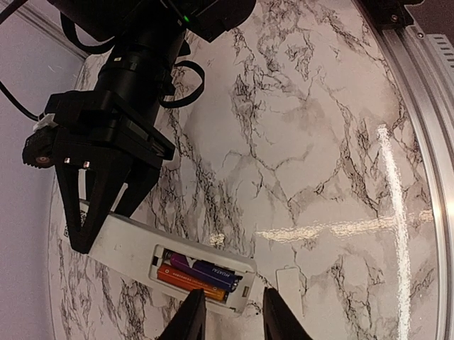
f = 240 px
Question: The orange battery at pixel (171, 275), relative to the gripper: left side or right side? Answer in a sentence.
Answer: To reach the orange battery at pixel (171, 275), the hand has to go left.

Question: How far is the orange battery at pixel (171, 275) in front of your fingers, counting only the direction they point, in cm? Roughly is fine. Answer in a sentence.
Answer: Along where the gripper points, the separation between its tips and the orange battery at pixel (171, 275) is 3 cm.

